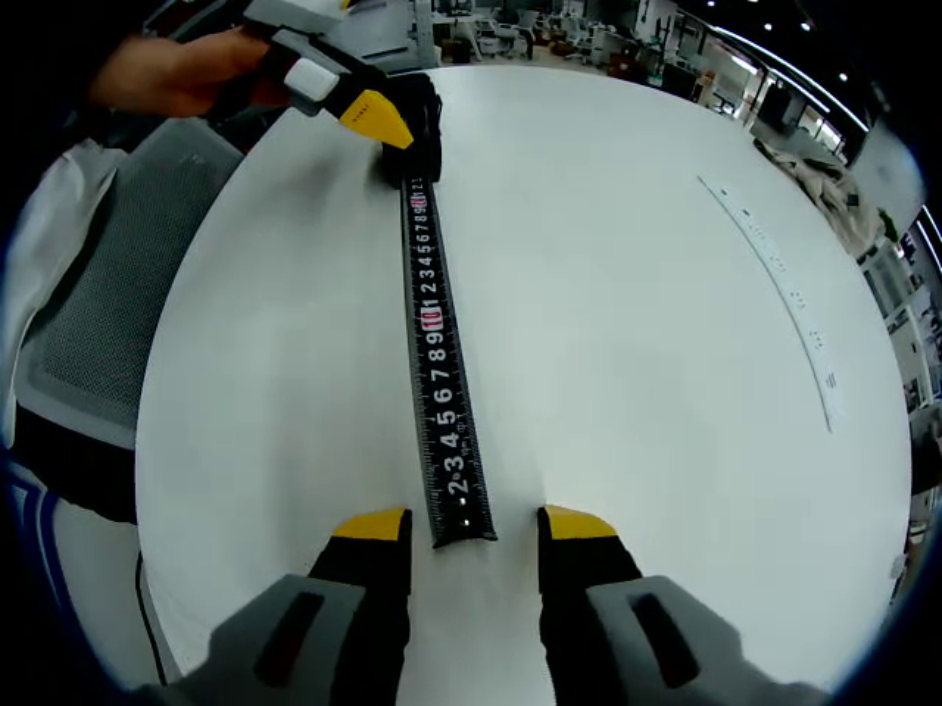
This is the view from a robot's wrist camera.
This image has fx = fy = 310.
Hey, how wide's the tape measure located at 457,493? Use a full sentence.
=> The tape measure located at 457,493 has a width of 23mm.
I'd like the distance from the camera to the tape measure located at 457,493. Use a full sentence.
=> The range from the camera to the tape measure located at 457,493 is 117mm.
